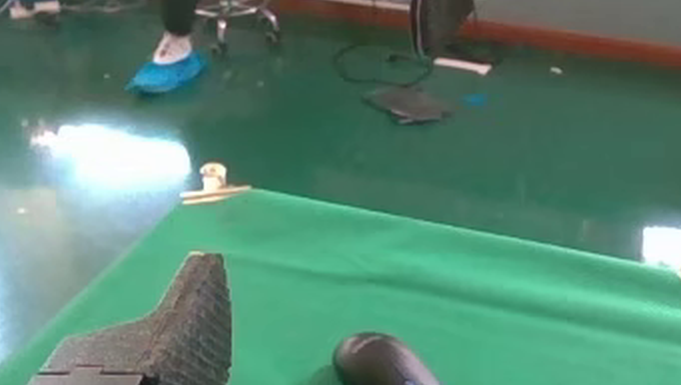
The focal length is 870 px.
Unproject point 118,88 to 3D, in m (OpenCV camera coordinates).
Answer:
(-0.726, -0.343, 3.045)

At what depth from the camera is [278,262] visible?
86.3 cm

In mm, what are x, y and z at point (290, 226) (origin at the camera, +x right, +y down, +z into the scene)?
(-48, 36, 913)

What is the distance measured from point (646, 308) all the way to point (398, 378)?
267mm

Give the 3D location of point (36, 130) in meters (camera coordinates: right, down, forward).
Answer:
(-0.906, -0.184, 2.788)

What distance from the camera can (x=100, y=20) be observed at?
3595 mm

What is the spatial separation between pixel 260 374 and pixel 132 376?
2.034ft

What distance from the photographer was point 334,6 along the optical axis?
3.522m

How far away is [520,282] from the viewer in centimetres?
82.0

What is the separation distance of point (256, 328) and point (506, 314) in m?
0.225

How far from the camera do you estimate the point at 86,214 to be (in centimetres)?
236.3

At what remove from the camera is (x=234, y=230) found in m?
0.911

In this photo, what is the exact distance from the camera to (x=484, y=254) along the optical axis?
0.860m

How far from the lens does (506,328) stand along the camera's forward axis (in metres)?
0.765

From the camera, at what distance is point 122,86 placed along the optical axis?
119.90 inches
